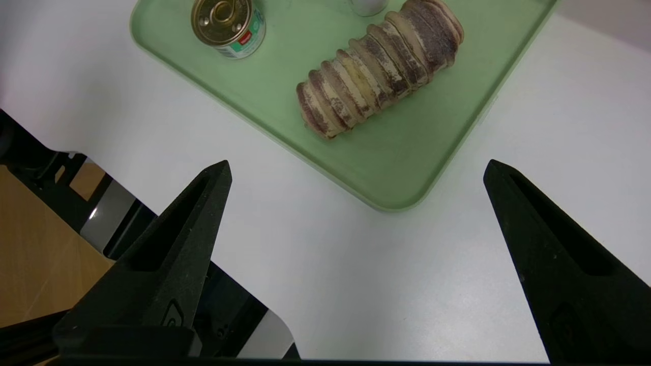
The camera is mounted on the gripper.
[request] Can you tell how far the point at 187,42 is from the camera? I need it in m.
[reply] It's roughly 0.36 m from the lens.
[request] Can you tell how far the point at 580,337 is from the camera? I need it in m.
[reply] It's roughly 0.06 m from the lens.
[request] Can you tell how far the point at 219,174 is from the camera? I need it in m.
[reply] It's roughly 0.11 m from the lens.
